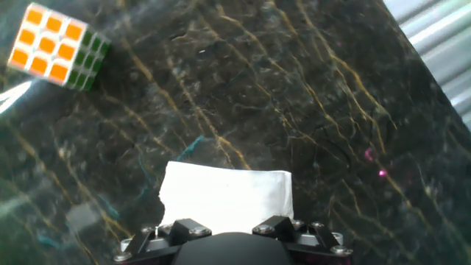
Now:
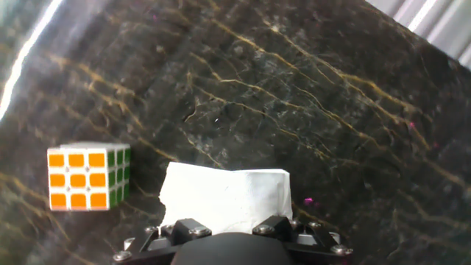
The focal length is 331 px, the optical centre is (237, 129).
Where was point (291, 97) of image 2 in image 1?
[279, 58]
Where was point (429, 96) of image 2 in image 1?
[402, 106]
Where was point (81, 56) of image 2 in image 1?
out of view
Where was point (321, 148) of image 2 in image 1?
[287, 116]
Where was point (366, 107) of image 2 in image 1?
[343, 94]
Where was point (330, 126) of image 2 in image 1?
[303, 99]
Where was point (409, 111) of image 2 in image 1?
[379, 113]
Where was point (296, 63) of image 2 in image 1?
[297, 29]
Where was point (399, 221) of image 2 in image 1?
[333, 209]
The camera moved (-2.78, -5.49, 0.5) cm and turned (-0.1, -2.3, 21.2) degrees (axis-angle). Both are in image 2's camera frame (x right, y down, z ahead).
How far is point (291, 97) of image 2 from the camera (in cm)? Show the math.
In image 1: (279, 58)
Lens distortion: small
Corrected for the turn = (279, 58) rotated by (0.1, 2.3, -21.2) degrees = (263, 44)
Disparity in y = 44 − 97 = -53 px
Pixels from centre = 44 − 129 = -85 px
Depth = (focal length × move down − pixels from centre × move ahead) ÷ disparity = (331 × (-5.49) − (-85) × 0.5) ÷ (-53) = (-1817.19 − (-42.5)) ÷ (-53) = -1774.69 ÷ (-53) = 33.5 cm
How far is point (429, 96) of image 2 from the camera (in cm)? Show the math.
In image 1: (402, 106)
Lens distortion: small
Corrected for the turn = (402, 106) rotated by (0.1, 2.3, -21.2) degrees = (399, 43)
Disparity in y = 43 − 96 = -53 px
Pixels from centre = 43 − 129 = -86 px
Depth = (focal length × move down − pixels from centre × move ahead) ÷ disparity = (331 × (-5.49) − (-86) × 0.5) ÷ (-53) = (-1817.19 − (-43)) ÷ (-53) = -1774.19 ÷ (-53) = 33.5 cm
